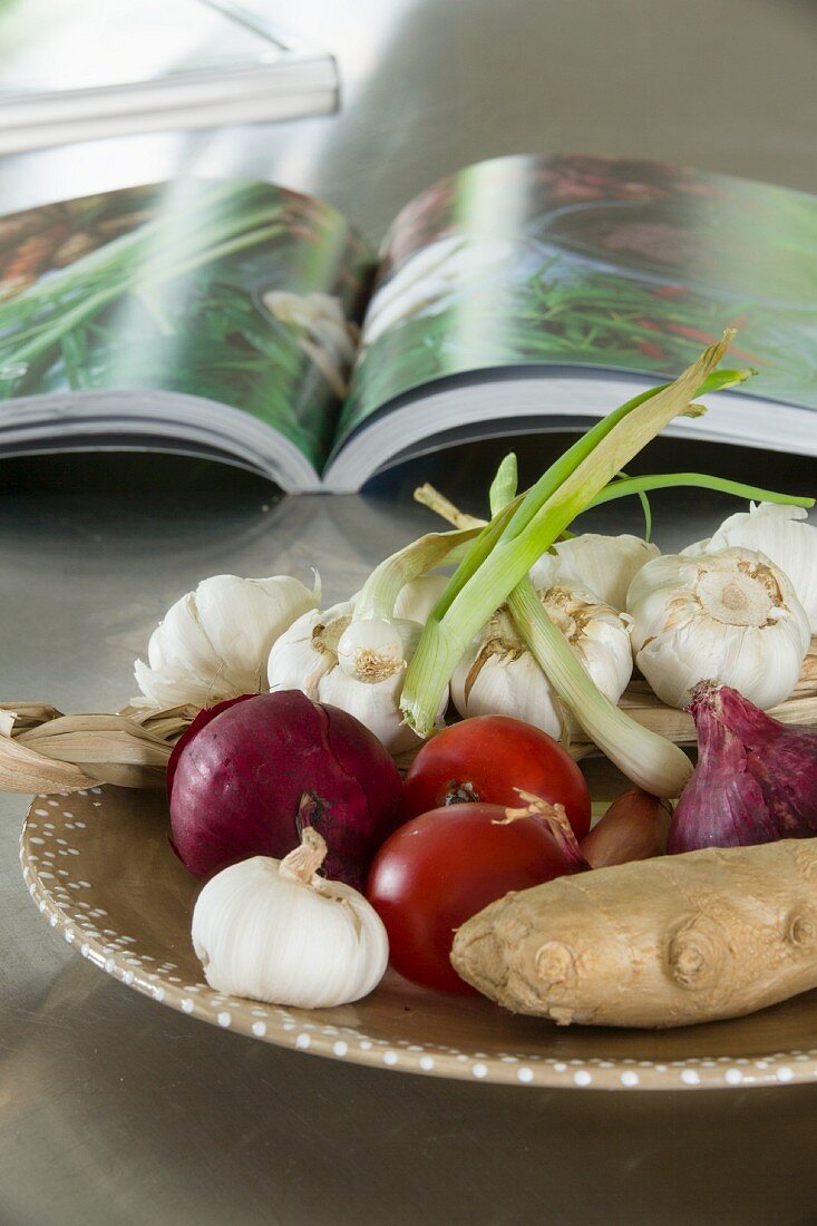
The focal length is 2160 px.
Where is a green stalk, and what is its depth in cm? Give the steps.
Position in the image: (537, 534)
Edge pixels: (401, 707), (729, 331)
Apparent size = sqrt((729 - 401)^2 + (707 - 331)^2) = 499 px
Physical size ≈ 16.1 cm
Depth = focal length * physical size / apparent size = 2160 * 16.1 / 499 = 69.7 cm
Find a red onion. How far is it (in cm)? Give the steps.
Position in the image: (281, 786)
Edge pixels: (168, 781), (401, 788)
Apparent size = sqrt((401 - 168)^2 + (788 - 781)^2) = 233 px
Physical size ≈ 6.7 cm
Depth = focal length * physical size / apparent size = 2160 * 6.7 / 233 = 62.1 cm
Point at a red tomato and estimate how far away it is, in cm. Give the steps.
Position in the image: (451, 881)
Edge pixels: (390, 940), (531, 819)
Apparent size = sqrt((531 - 390)^2 + (940 - 819)^2) = 186 px
Physical size ≈ 5.0 cm
Depth = focal length * physical size / apparent size = 2160 * 5.0 / 186 = 58.1 cm
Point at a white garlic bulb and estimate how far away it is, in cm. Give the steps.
Position in the image: (289, 932)
Edge pixels: (195, 907), (387, 959)
Apparent size = sqrt((387 - 195)^2 + (959 - 907)^2) = 199 px
Physical size ≈ 5.1 cm
Depth = focal length * physical size / apparent size = 2160 * 5.1 / 199 = 55.4 cm
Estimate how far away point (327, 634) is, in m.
0.700
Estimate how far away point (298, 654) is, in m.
0.696
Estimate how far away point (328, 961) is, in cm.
55.5
